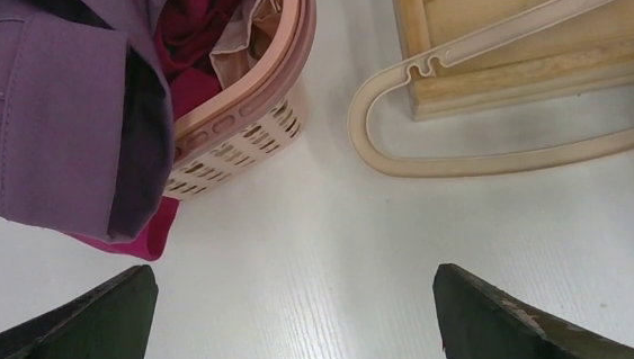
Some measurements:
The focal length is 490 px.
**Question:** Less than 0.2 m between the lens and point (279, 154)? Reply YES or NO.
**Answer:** NO

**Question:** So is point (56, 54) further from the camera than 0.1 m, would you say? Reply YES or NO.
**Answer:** YES

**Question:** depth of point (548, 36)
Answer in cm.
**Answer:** 37.9 cm

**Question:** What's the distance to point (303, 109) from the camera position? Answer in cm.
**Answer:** 37.4 cm

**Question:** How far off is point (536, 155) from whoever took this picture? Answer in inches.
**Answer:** 14.8 in

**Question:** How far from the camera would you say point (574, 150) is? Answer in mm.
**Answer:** 372 mm

